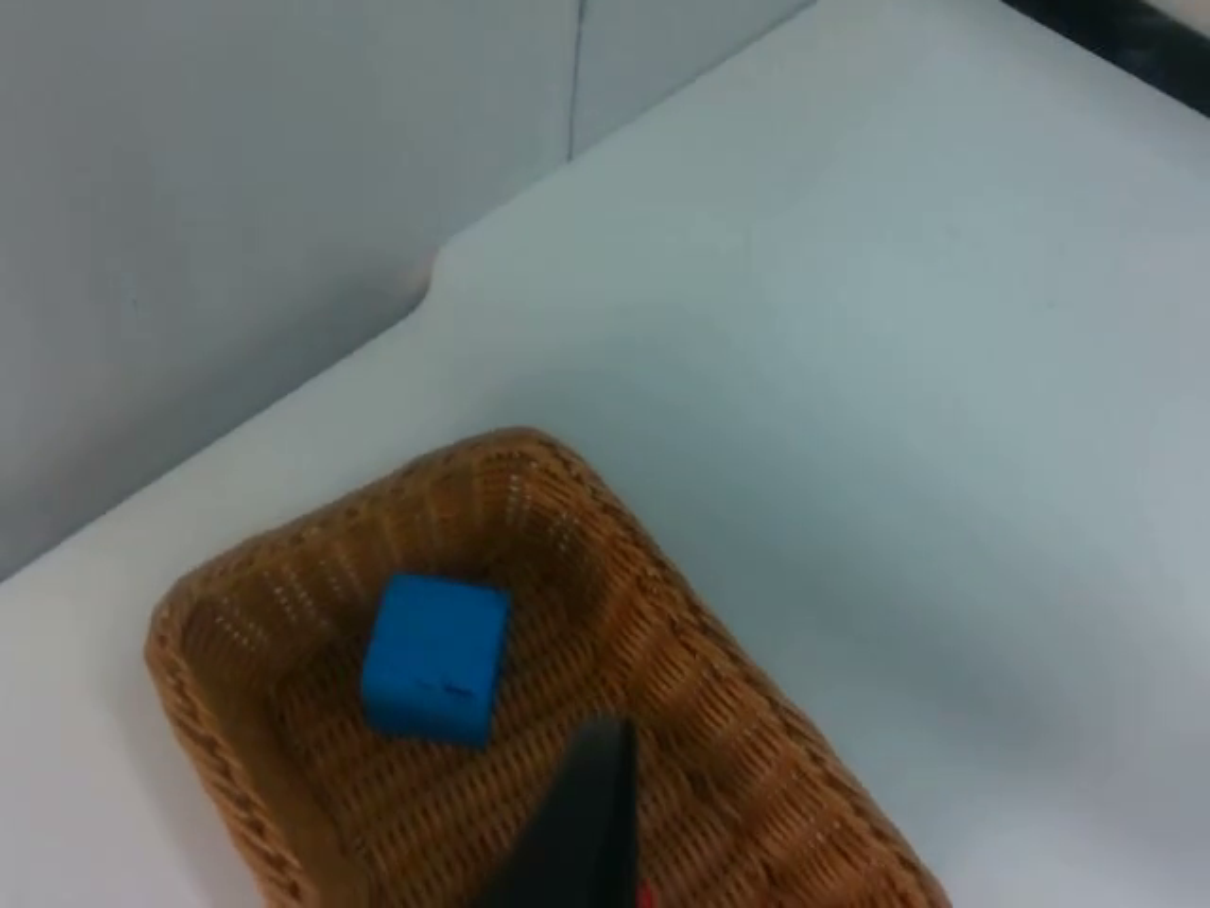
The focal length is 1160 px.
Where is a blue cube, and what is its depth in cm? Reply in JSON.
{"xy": [433, 657], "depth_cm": 45.2}
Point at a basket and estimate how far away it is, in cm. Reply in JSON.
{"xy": [208, 615], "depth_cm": 46.4}
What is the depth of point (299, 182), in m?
0.553
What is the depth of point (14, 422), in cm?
51.1
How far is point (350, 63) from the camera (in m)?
0.529
